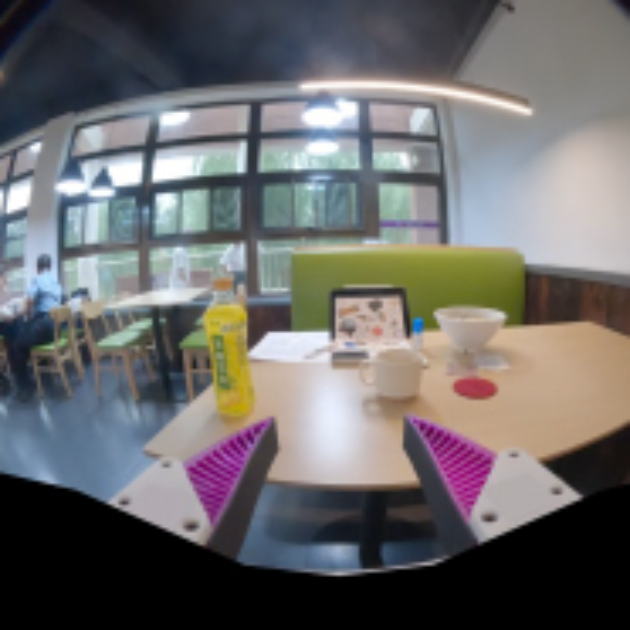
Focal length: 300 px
[request] Need to know how much deeper point x=523, y=215 is than the small upright tablet screen at x=370, y=316. Answer "n/a" if you can't see it.
[reply] 2.5 ft.
[request] distance from camera to point x=123, y=259?
[reply] 9.6 ft.
[request] Let me know whether the slim curved light strip at x=418, y=89 is farther from the camera than 1.9 ft. Answer yes or no. Answer "n/a" if you can't see it.
[reply] Yes.
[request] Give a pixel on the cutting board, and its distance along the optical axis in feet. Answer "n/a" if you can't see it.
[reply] n/a
[request] Camera-to-point x=425, y=259 range?
[reply] 4.7 ft.
